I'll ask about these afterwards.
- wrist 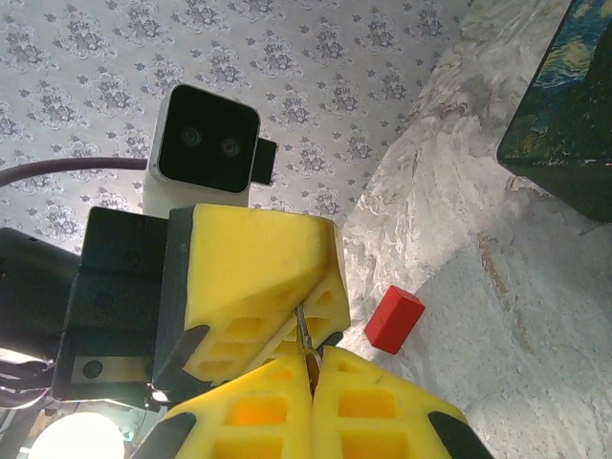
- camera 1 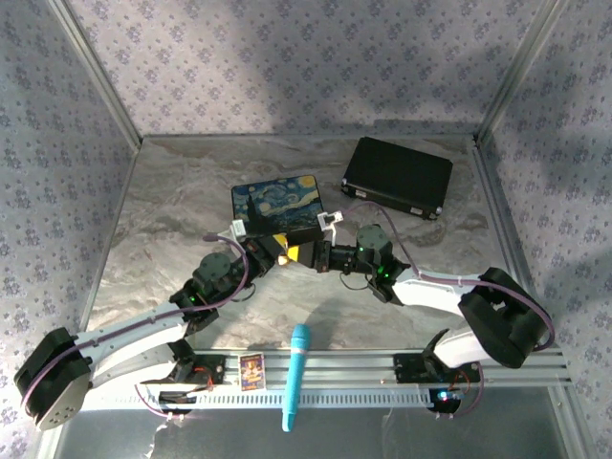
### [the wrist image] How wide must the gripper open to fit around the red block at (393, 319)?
I'd put it at 4.0 centimetres.

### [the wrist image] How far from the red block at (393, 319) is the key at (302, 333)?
Approximately 29.0 centimetres.

